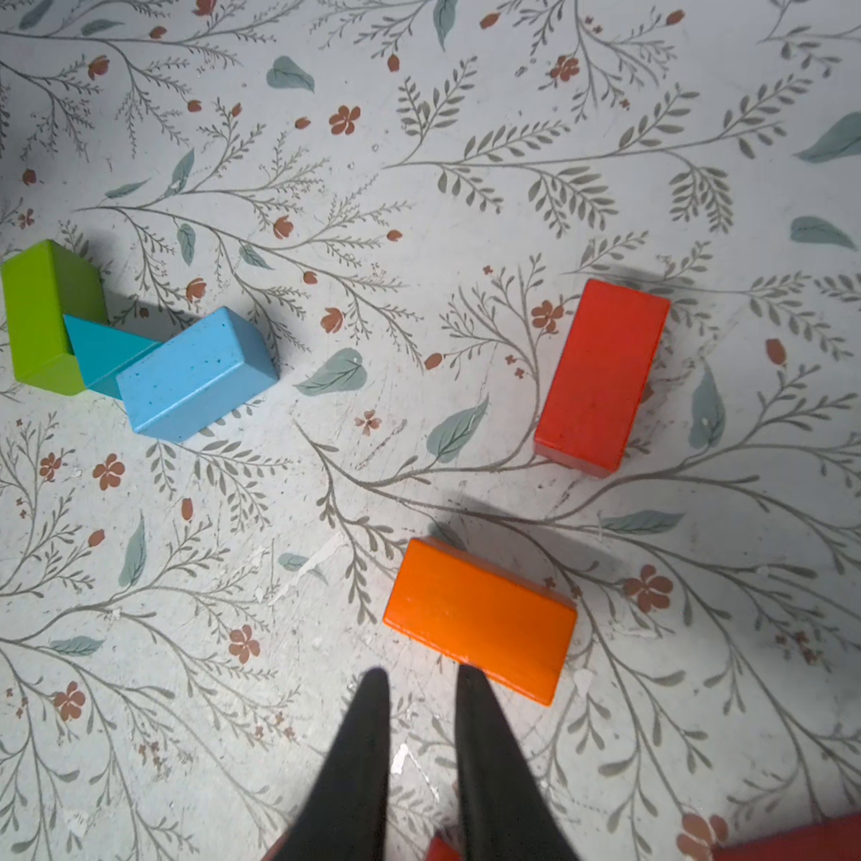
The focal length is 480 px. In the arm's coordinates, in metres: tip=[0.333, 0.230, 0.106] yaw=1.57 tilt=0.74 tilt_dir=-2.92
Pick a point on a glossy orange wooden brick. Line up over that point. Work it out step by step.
Glossy orange wooden brick: pixel (478, 619)
Going straight down, the gripper lands at: (470, 641)
Offset right in the picture: about 0.003 m
Offset up in the picture: about 0.006 m
Picture right, in the arm's axes = (cos(yaw), sin(yaw)) = (cos(1.57), sin(1.57)) = (0.001, 1.000)
Picture up, in the arm's axes = (-sin(yaw), cos(yaw)) = (-1.000, 0.001)
Move = offset right * picture right + offset up * picture up = 0.003 * (0.001, 1.000) + 0.006 * (-1.000, 0.001) = (-0.006, 0.003) m
Target = tip + move = (0.333, 0.230) + (-0.006, 0.003) = (0.327, 0.233) m
Length of the move = sqrt((-0.006)^2 + 0.003^2) = 0.007 m
Lined up before moving (within 0.02 m)? 0.007 < 0.02, so yes
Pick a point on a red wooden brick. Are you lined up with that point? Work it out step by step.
Red wooden brick: pixel (603, 376)
Going straight down, the gripper lands at: (470, 641)
Offset right in the picture: about 0.048 m
Offset up in the picture: about 0.082 m
Picture right, in the arm's axes = (cos(yaw), sin(yaw)) = (cos(1.57), sin(1.57)) = (0.001, 1.000)
Picture up, in the arm's axes = (-sin(yaw), cos(yaw)) = (-1.000, 0.001)
Move = offset right * picture right + offset up * picture up = 0.048 * (0.001, 1.000) + 0.082 * (-1.000, 0.001) = (-0.082, 0.048) m
Target = tip + move = (0.333, 0.230) + (-0.082, 0.048) = (0.251, 0.278) m
Length of the move = sqrt((-0.082)^2 + 0.048^2) = 0.095 m
Lined up (within 0.02 m)? 0.095 >= 0.02, so no
